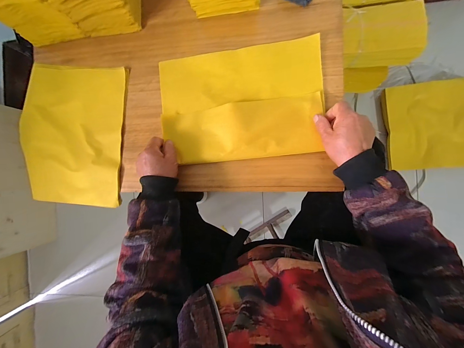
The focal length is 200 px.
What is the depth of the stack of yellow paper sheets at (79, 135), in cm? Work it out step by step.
Opposite edges: (72, 67), (72, 204)
Physical span ~ 31.1 cm
Apparent span = 204 - 67 = 137 px
Distance from the camera = focal length * physical span / apparent span = 200 * 31.1 / 137 = 45.4 cm
